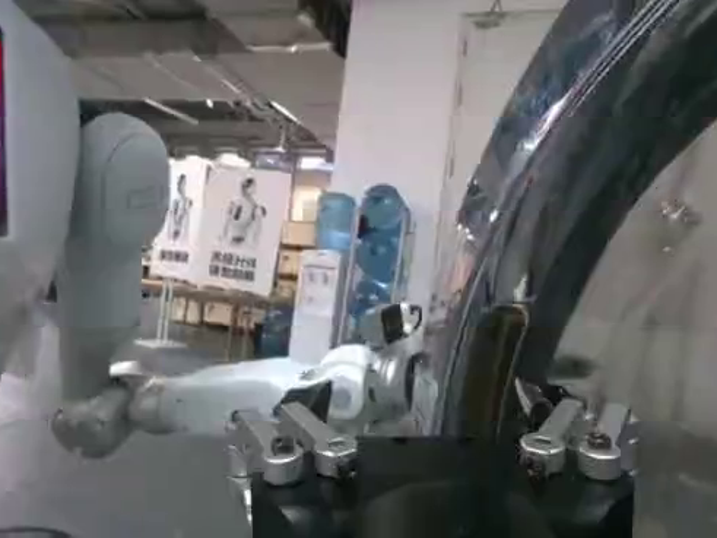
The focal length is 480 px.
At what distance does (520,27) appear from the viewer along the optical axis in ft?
10.685

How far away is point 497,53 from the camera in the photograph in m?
3.307

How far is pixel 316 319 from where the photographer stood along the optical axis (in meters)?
3.163

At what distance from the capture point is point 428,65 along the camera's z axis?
11.465ft

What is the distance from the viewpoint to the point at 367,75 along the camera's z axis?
3.659m

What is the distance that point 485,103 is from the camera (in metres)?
3.319

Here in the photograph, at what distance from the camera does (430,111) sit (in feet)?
11.359

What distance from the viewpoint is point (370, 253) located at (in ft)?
10.741

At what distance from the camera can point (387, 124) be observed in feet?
11.706
